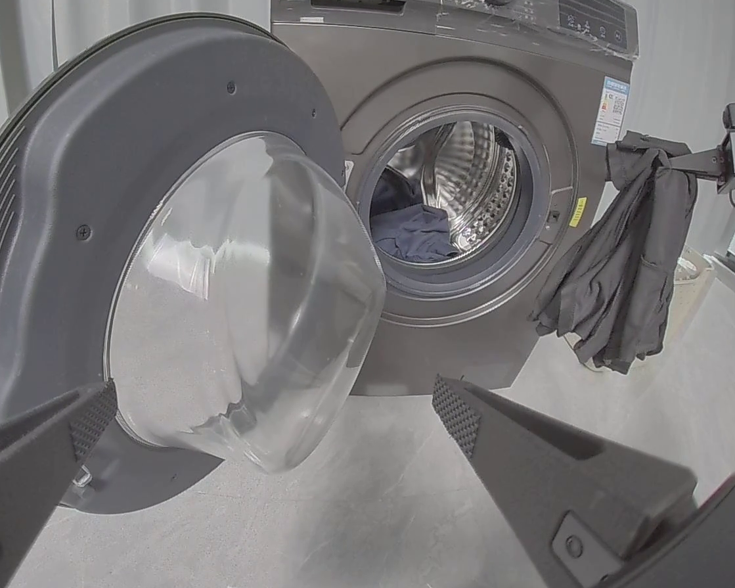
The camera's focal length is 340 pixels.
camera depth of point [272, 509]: 56.2 centimetres
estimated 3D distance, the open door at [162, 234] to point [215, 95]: 9.1 centimetres
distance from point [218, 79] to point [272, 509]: 65.6 centimetres
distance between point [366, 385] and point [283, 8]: 70.9 centimetres
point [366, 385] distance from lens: 76.2 centimetres
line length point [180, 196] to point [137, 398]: 13.4 centimetres
